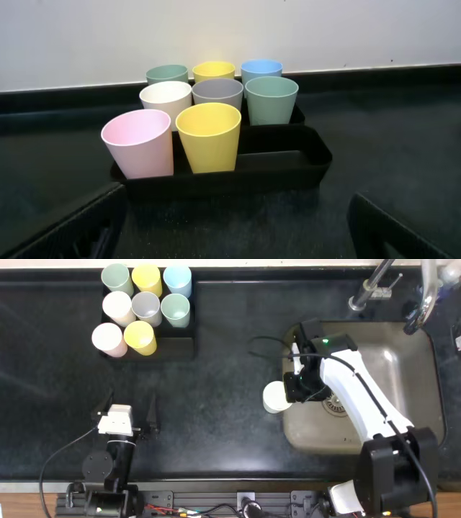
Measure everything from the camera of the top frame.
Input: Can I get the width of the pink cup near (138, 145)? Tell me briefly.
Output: It measures about 66 mm.
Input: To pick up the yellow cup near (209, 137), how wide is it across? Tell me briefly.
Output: 63 mm or so.
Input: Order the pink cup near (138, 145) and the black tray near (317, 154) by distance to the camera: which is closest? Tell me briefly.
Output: The pink cup is in front.
